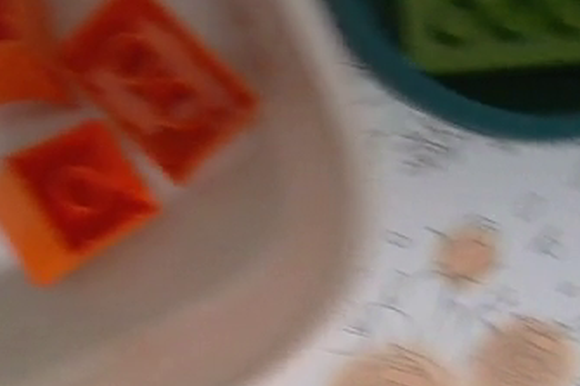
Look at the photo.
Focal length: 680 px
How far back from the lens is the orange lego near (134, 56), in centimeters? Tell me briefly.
The range from the camera to the orange lego near (134, 56) is 17.7 cm.
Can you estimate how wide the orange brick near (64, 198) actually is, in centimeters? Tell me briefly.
Edge to edge, the orange brick near (64, 198) spans 3.8 cm.
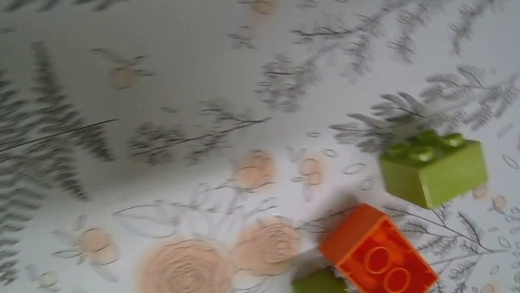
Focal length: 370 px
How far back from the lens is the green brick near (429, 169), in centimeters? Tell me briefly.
The range from the camera to the green brick near (429, 169) is 15.1 cm.
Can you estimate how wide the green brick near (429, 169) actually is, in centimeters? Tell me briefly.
Edge to edge, the green brick near (429, 169) spans 4.5 cm.
